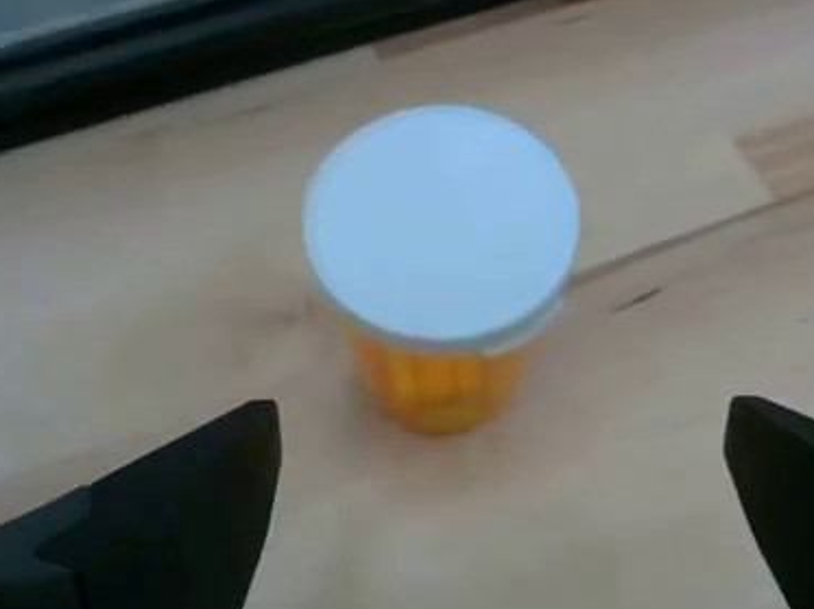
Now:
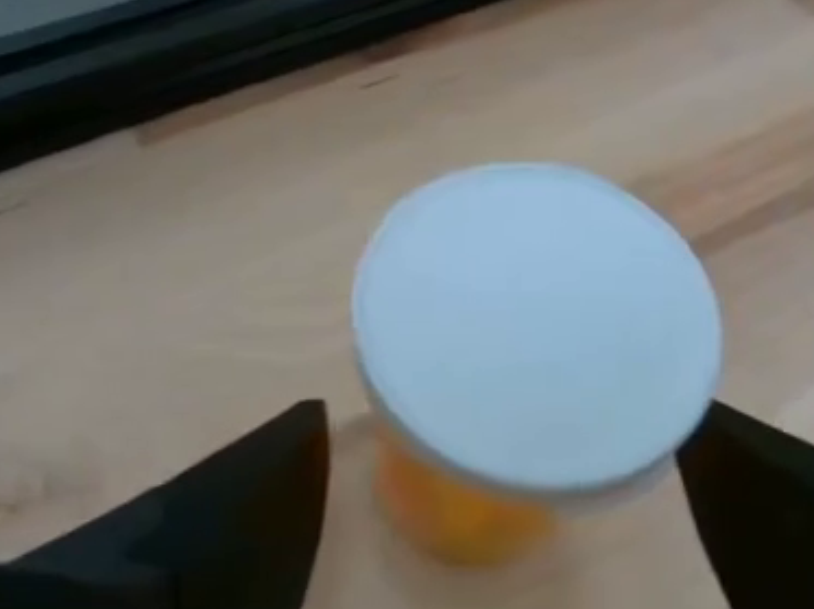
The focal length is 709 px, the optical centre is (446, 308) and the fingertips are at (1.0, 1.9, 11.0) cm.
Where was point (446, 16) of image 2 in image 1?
out of view
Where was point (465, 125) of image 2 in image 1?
[649, 62]
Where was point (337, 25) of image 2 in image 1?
out of view
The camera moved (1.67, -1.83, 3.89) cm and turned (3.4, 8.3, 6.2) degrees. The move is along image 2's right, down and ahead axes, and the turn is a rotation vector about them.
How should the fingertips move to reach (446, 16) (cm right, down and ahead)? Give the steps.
In image 1: out of view, so can't triangulate
Estimated depth ≈ 20.8 cm
Right of the camera = (x - centre x) × depth / focal length = (446 - 446) × 20.8 / 709 = 0.0 cm
Down from the camera = (y - centre y) × depth / focal length = (16 - 308) × 20.8 / 709 = -8.6 cm
From the fingertips = (right, down, depth) - fingertips = (0.0, -8.6, 20.8) - (1.0, 1.9, 11.0) = (-1.0, -10.5, 9.8) cm
If I closed now, would that point be between the fingertips? no
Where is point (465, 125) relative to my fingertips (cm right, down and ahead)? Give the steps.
In image 1: (649, 62)
Lens distortion: small
Without the rotation = (649, 62) rotated by (-3.4, -8.3, -6.2) degrees = (515, 100)
Parallax in x = 515 - 465 = 50 px
Pixels from centre = 515 - 446 = 69 px
Depth = (focal length × move right - pixels from centre × move ahead) / parallax = (709 × 1.67 - 69 × 3.89) / 50 = (1184.03 - 268.41) / 50 = 915.62 / 50 = 18.3 cm
Right of the camera = (x - centre x) × depth / focal length = (465 - 446) × 18.3 / 709 = 0.5 cm
Down from the camera = (y - centre y) × depth / focal length = (125 - 308) × 18.3 / 709 = -4.7 cm
From the fingertips = (right, down, depth) - fingertips = (0.5, -4.7, 18.3) - (1.0, 1.9, 11.0) = (-0.5, -6.6, 7.3) cm
If I closed now, would that point be between the fingertips? no
